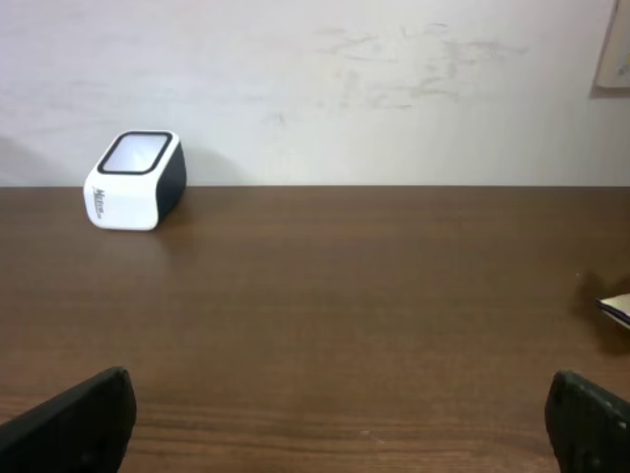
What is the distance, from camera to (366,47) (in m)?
0.544

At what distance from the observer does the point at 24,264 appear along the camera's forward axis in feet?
1.555

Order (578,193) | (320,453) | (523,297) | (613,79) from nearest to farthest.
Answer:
(320,453) < (523,297) < (613,79) < (578,193)

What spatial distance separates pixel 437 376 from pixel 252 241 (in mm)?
268

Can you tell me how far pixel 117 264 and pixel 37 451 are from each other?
1.419ft

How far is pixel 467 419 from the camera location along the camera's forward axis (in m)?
0.283

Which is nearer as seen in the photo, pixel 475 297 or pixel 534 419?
pixel 534 419

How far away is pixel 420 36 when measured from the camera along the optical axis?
1.742 feet

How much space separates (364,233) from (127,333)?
0.275 meters

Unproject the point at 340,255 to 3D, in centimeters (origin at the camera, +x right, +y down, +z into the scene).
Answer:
(2.9, 2.1, 47.1)

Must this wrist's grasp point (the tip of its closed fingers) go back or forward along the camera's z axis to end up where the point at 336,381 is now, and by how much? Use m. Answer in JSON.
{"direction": "forward", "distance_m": 0.222}

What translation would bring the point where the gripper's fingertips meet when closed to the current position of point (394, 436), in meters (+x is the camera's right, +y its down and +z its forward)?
(0.047, 0.096, 0.180)

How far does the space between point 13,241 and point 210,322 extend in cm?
30.6

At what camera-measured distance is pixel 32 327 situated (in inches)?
15.04

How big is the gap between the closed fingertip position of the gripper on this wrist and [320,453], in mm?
200

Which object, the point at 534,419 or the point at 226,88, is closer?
the point at 534,419

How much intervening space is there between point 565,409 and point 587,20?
1.915 ft

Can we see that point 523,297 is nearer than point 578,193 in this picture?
Yes

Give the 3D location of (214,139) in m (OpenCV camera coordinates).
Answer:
(-0.143, -0.138, 0.619)

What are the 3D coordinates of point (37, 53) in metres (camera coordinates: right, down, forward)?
(-0.364, -0.241, 0.576)

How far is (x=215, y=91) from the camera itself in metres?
0.585

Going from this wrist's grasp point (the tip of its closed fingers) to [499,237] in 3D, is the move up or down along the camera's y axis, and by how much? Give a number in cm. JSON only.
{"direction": "up", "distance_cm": 3.4}

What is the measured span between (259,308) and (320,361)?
3.52 inches

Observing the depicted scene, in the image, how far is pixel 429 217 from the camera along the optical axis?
545mm

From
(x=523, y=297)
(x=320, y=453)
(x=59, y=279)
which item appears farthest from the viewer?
(x=59, y=279)

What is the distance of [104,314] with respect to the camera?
39.5 cm

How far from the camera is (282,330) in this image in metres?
0.368
